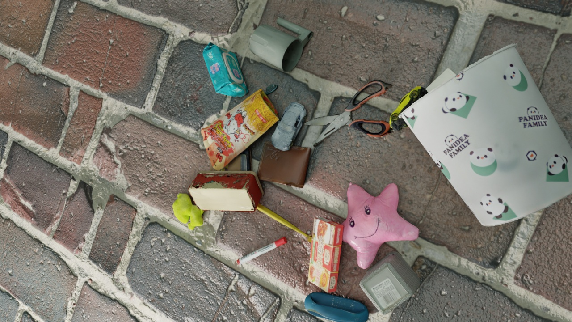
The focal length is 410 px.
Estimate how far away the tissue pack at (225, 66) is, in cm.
103.4
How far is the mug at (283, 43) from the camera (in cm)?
99.4
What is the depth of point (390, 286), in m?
0.803
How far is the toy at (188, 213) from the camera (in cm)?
109.7
